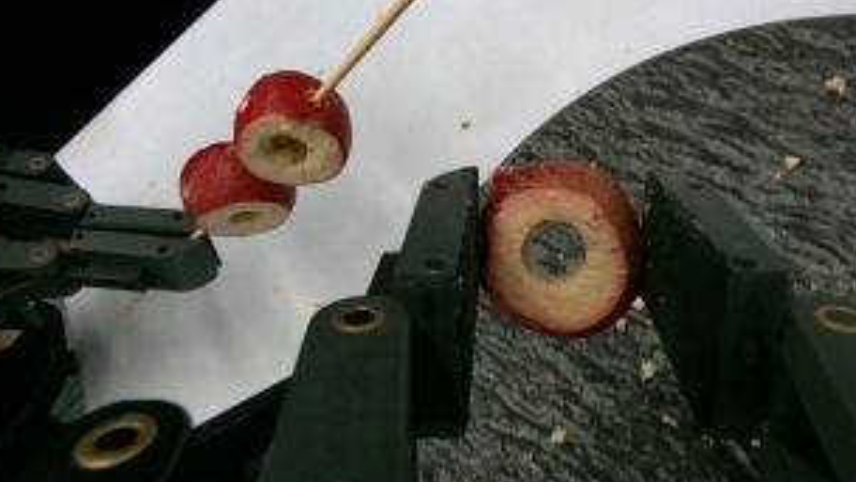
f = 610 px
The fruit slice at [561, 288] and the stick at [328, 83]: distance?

8.8 cm

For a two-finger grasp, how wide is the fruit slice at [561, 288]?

2.5 cm

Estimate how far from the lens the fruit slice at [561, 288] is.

9.8 cm

